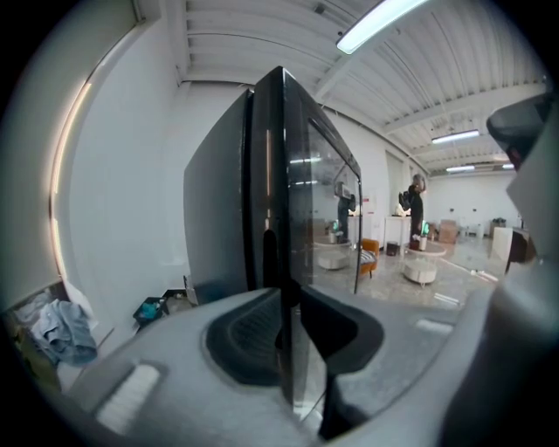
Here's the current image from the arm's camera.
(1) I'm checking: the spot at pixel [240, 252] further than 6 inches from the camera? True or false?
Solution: False.
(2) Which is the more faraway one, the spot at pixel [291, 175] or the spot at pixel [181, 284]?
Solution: The spot at pixel [181, 284].
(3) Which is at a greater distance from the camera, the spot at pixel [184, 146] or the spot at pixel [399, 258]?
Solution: The spot at pixel [399, 258].
